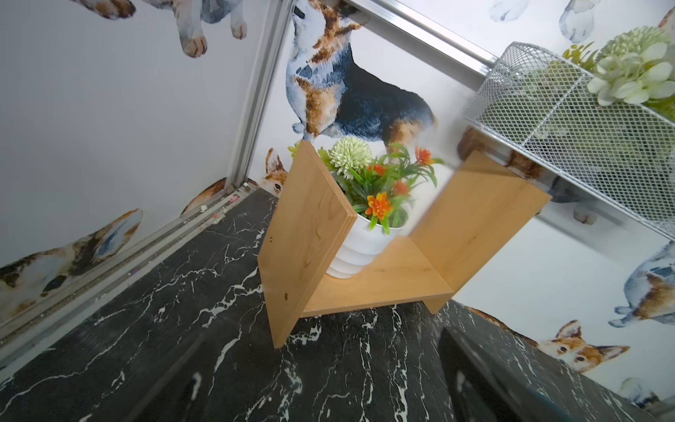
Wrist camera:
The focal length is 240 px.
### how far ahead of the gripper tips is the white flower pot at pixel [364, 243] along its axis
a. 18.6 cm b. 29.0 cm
a. 18.6 cm

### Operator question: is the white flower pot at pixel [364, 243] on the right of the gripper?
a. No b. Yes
b. Yes

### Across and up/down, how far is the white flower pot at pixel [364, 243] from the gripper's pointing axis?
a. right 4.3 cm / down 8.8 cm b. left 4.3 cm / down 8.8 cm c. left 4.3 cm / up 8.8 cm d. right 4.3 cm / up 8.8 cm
a. right 4.3 cm / down 8.8 cm

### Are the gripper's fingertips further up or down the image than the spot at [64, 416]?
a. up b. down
a. up

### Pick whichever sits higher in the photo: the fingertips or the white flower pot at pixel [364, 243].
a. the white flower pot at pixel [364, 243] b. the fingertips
a. the white flower pot at pixel [364, 243]

